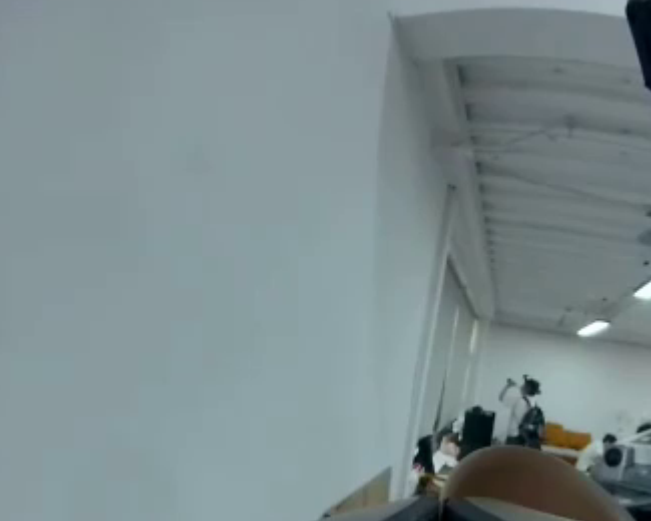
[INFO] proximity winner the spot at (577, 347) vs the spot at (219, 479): The spot at (219, 479).
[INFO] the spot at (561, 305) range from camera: 3.6 m.
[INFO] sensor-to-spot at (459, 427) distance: 3.5 m.
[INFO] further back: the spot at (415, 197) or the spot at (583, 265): The spot at (583, 265).
